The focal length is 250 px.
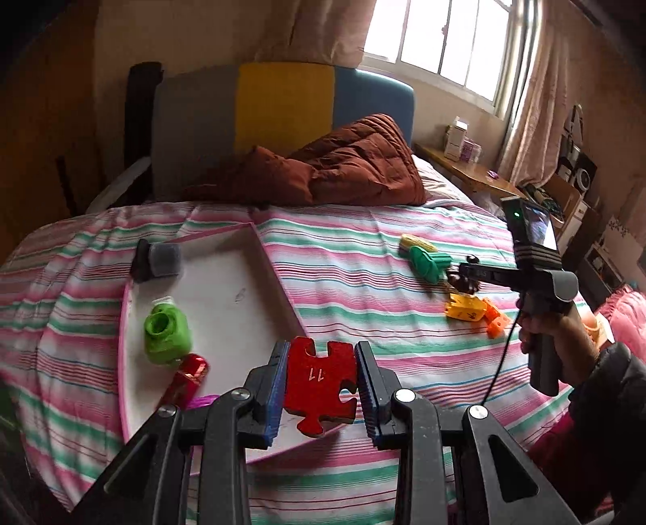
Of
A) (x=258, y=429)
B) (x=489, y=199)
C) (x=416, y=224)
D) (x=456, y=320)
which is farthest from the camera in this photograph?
(x=489, y=199)

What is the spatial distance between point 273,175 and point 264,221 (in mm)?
89

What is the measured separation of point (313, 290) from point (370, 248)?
146 mm

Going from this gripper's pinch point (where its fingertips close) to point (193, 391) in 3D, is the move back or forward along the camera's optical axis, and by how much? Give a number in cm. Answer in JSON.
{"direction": "forward", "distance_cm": 5.5}

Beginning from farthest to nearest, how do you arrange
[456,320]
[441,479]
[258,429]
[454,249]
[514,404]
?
[454,249]
[456,320]
[514,404]
[258,429]
[441,479]

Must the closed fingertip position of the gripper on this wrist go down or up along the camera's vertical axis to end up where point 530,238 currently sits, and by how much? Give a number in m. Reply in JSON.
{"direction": "up", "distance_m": 0.079}

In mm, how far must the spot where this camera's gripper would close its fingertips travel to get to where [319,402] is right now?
39

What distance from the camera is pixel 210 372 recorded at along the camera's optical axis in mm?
216

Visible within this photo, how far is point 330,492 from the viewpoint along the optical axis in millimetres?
151

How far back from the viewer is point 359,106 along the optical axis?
816 millimetres

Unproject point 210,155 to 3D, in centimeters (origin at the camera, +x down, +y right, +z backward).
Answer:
(-50.7, -43.9, -82.8)

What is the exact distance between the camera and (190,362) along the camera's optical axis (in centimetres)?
19.5

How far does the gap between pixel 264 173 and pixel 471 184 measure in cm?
89.4

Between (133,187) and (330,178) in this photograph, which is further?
(133,187)

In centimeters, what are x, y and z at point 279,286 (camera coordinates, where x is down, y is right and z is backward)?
(0.4, -4.7, -27.7)

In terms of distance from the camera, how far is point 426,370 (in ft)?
0.813

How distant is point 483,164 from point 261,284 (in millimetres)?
1764

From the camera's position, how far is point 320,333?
266 mm

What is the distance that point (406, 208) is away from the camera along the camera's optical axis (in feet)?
1.768

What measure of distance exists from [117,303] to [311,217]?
0.357 meters

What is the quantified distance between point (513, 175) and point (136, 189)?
2.161 m

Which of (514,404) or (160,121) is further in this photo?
(160,121)

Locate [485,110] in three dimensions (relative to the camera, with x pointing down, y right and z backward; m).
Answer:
(-1.174, 1.123, -1.098)

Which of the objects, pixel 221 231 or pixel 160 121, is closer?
pixel 221 231

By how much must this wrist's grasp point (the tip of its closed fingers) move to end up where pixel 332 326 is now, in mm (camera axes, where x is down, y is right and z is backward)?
(15, 14, -142)

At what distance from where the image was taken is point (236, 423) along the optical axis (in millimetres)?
62

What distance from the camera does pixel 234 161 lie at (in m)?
0.863
